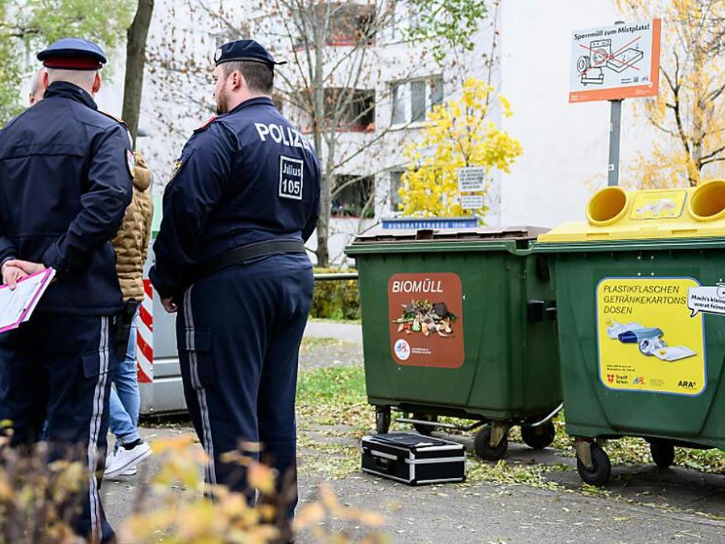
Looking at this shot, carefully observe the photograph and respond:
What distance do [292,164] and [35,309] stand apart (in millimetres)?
1073

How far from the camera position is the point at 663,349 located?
5704mm

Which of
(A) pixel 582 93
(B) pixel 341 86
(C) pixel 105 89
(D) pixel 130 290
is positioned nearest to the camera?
(D) pixel 130 290

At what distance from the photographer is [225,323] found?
4.16 meters

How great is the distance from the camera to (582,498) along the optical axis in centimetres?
570

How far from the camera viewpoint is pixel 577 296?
6084 millimetres

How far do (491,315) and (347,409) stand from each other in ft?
8.15

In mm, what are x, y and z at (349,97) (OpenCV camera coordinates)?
(-286, -3748, 24756)

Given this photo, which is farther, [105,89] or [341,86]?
[105,89]

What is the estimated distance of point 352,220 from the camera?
32975 millimetres

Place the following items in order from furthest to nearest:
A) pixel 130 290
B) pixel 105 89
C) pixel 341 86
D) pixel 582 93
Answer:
pixel 105 89 > pixel 341 86 > pixel 582 93 > pixel 130 290

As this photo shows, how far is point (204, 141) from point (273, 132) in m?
0.27

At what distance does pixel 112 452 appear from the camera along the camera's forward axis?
6.24m

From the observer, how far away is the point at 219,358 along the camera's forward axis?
13.6 feet

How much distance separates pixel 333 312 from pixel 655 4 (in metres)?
10.2

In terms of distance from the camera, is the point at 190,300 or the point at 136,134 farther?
the point at 136,134

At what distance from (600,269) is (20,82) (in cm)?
1955

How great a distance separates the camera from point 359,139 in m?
33.9

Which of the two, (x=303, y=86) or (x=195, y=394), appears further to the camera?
(x=303, y=86)

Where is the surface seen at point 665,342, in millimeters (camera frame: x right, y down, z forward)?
(1504, 352, 5681)

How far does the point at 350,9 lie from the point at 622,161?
26.1ft

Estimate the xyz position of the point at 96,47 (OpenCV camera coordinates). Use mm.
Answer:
(-983, -830, 4255)

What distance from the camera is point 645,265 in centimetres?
575
